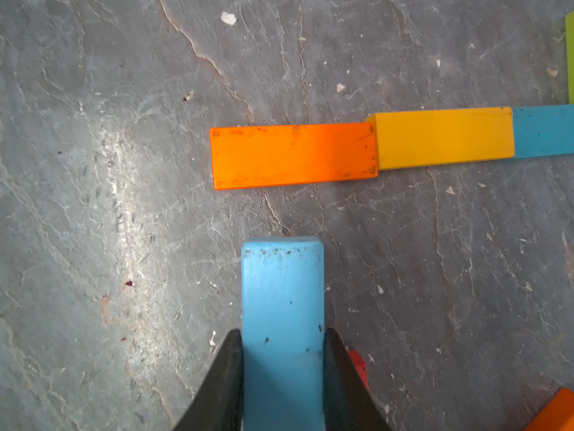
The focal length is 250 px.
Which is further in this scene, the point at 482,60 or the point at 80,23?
the point at 482,60

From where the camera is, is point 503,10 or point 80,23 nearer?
point 80,23

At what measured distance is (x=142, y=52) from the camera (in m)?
0.128

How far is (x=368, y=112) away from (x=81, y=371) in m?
0.208

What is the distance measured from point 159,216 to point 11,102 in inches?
3.39

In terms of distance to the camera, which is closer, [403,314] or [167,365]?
[167,365]

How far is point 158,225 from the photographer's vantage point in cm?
13.4

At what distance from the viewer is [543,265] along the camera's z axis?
183mm

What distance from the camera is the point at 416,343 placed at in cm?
16.7

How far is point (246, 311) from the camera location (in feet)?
0.285

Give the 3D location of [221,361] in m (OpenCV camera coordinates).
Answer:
(-0.020, 0.042, 0.078)

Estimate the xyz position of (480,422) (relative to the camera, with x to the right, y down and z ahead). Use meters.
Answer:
(0.134, 0.134, 0.179)

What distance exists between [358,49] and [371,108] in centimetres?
3.4

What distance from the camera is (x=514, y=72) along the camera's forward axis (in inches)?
6.76

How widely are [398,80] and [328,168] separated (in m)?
0.075

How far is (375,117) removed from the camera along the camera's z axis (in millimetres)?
139

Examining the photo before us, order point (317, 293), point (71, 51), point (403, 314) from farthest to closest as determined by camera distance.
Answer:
point (403, 314) > point (71, 51) > point (317, 293)

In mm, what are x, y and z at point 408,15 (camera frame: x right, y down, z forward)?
(76, -117, 155)

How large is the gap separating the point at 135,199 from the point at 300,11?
0.136 m

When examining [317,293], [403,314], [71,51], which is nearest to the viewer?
[317,293]

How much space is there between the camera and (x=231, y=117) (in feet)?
0.453

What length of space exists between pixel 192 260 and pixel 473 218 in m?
0.183

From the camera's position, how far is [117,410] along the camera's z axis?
134 mm
